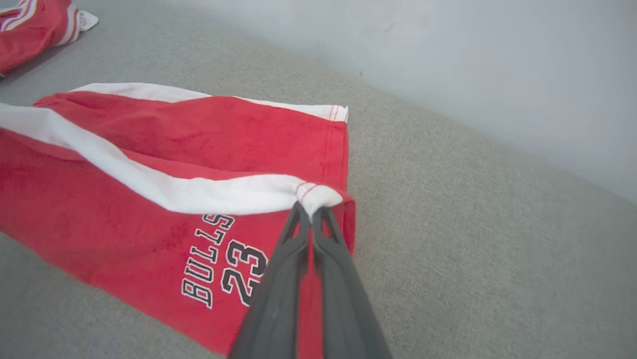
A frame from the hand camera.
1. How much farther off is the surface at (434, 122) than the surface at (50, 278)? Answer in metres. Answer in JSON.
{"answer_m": 0.094}
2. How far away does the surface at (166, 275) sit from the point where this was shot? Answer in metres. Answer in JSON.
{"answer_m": 0.176}
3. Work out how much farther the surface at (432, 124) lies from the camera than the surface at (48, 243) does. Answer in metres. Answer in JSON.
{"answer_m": 0.099}
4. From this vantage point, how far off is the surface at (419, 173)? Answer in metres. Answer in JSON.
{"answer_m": 0.244}
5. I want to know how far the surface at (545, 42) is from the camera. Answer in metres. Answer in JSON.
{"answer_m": 0.280}
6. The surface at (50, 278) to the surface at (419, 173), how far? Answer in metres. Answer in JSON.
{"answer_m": 0.341}
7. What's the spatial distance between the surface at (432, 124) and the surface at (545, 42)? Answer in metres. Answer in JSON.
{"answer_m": 0.176}
